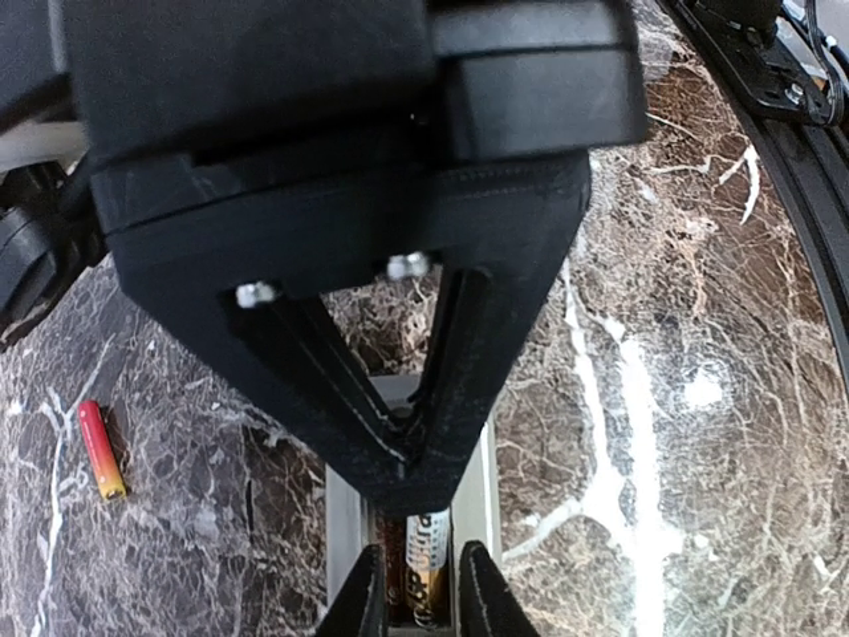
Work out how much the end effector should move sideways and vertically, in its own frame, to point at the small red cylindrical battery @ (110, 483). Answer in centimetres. It's 11.7 cm left and 2.5 cm down in the gripper's frame.
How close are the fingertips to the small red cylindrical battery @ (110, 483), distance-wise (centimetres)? I estimate 12.5 cm.
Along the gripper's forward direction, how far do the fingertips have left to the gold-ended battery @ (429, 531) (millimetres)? About 9 mm.
